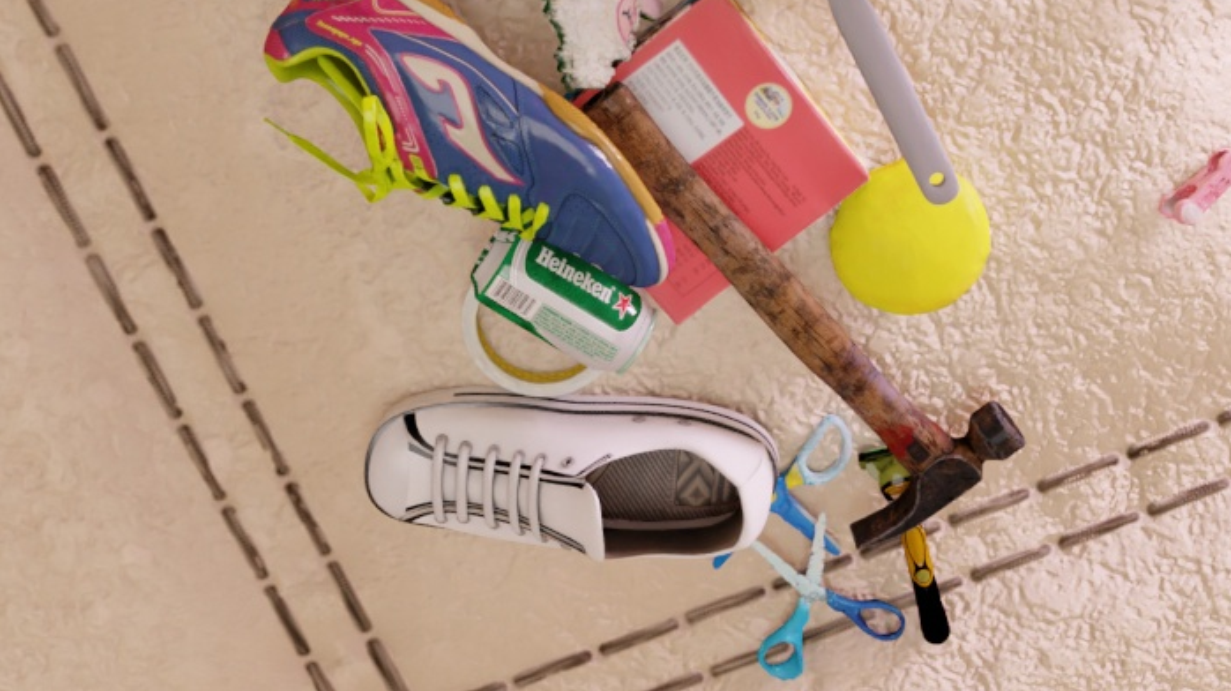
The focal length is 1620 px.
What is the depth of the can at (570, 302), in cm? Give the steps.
Opposite edges: (464, 312), (655, 312)
Physical size across the line of sight ≈ 10.7 cm
Size in the image = 655 - 464 = 191 px
Depth = focal length × physical size / size in the image = 1620 × 10.7 / 191 = 90.8 cm
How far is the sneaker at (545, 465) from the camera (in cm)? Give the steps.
Opposite edges: (362, 467), (774, 483)
Physical size across the line of sight ≈ 23.9 cm
Size in the image = √((774 - 362)² + (483 - 467)²) = 412 px
Depth = focal length × physical size / size in the image = 1620 × 23.9 / 412 = 94.0 cm
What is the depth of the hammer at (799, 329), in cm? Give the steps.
Opposite edges: (616, 84), (899, 538)
Physical size across the line of sight ≈ 30.2 cm
Size in the image = √((899 - 616)² + (538 - 84)²) = 535 px
Depth = focal length × physical size / size in the image = 1620 × 30.2 / 535 = 91.4 cm
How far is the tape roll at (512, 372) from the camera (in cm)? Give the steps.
Opposite edges: (462, 298), (590, 383)
Physical size across the line of sight ≈ 9.0 cm
Size in the image = √((590 - 462)² + (383 - 298)²) = 154 px
Depth = focal length × physical size / size in the image = 1620 × 9.0 / 154 = 94.7 cm
